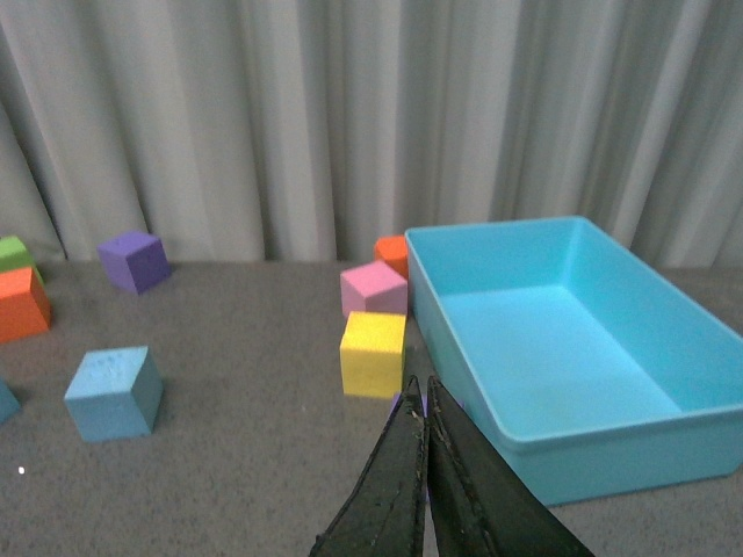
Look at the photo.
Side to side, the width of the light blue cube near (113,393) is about 8.4 cm.
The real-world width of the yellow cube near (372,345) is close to 6.0 cm.
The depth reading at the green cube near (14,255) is 61.5 cm.
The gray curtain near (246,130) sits 62.3 cm from the camera.
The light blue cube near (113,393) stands 6.2 cm high.
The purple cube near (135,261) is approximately 8.5 cm in width.
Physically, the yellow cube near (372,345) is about 8.4 cm in length.
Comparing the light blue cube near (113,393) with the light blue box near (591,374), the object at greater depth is the light blue box.
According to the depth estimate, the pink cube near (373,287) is 53.1 cm from the camera.
